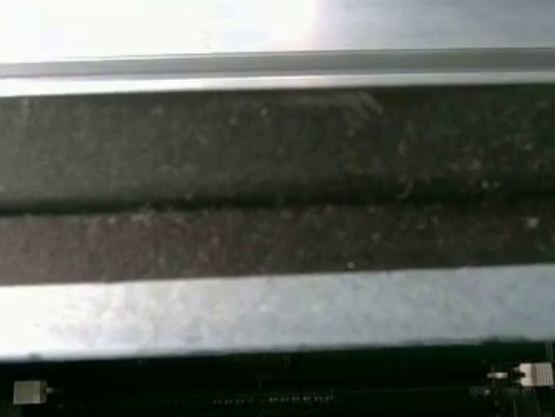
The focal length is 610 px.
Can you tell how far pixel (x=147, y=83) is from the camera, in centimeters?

23.8 centimeters.

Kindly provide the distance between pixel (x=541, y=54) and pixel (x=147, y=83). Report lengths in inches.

6.0 inches.

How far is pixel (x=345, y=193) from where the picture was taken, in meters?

0.042 meters.

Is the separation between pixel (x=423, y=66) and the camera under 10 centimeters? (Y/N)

N.

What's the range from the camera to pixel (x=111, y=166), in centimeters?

4.2 centimeters.

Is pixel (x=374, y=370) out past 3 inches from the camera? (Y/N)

Y.

